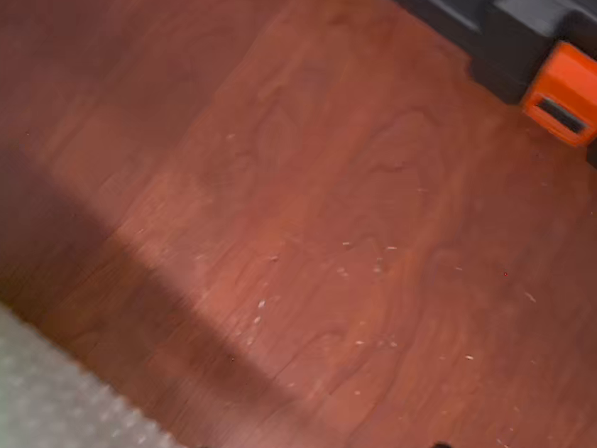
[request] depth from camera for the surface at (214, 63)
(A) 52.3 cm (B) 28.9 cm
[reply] (B)
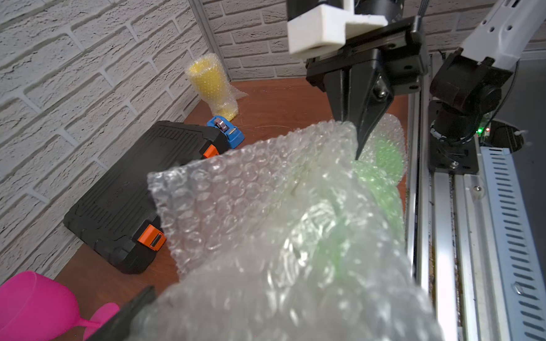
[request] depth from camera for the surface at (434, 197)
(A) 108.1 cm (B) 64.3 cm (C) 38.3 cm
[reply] (C)
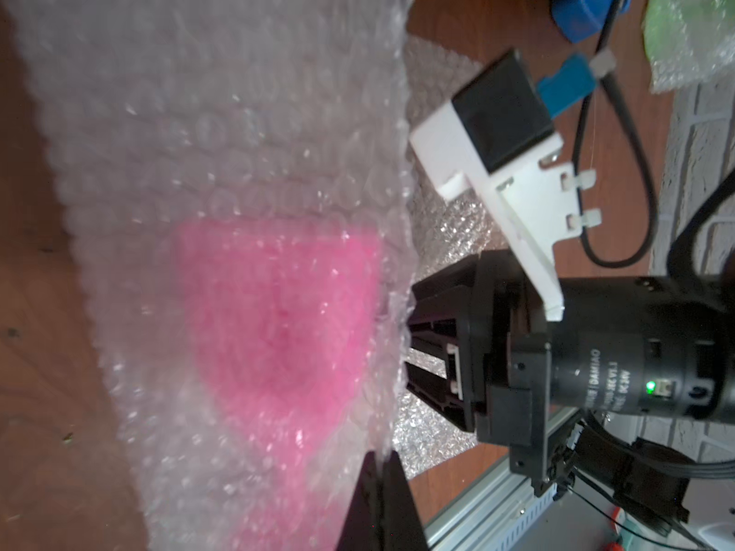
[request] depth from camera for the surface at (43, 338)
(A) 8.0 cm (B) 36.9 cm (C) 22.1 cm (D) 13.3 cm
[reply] (D)
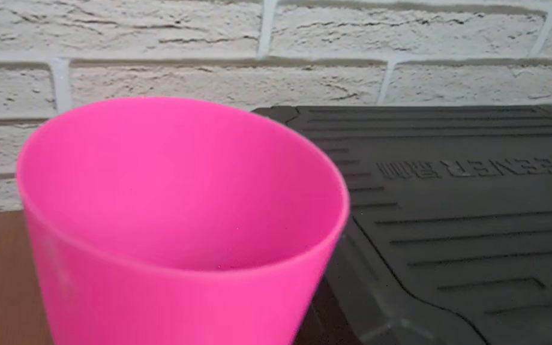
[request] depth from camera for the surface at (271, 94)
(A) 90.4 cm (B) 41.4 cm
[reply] (B)
